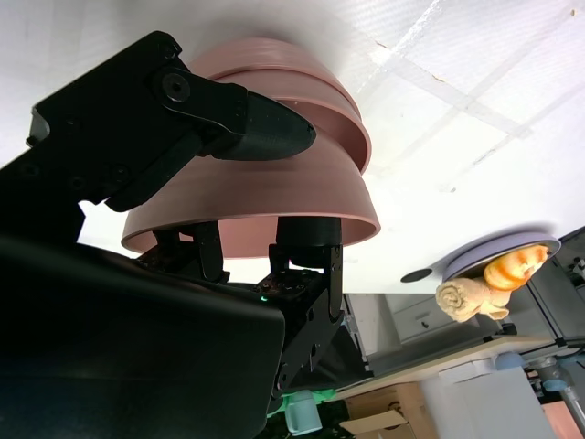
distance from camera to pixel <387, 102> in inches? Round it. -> 11 in
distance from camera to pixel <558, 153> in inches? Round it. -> 16 in
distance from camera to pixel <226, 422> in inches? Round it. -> 3 in
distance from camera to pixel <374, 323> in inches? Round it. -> 79 in
